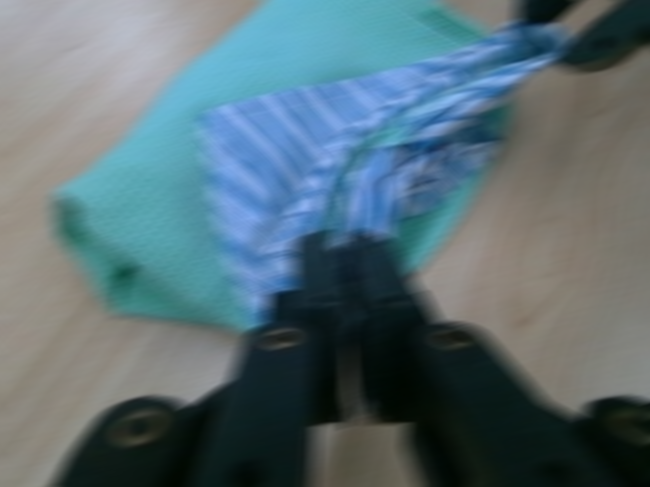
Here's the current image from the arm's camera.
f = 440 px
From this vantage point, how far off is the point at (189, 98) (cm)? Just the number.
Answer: 15.5
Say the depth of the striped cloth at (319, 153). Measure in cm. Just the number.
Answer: 16.3
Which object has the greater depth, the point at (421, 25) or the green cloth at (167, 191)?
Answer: point at (421, 25)
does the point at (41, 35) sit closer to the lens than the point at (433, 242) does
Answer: no
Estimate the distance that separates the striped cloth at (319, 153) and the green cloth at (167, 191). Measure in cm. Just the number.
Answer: 5.7
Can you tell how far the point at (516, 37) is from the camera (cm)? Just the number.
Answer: 15.7
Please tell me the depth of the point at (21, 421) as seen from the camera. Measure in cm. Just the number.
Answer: 13.2
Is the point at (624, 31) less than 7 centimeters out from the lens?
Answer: no
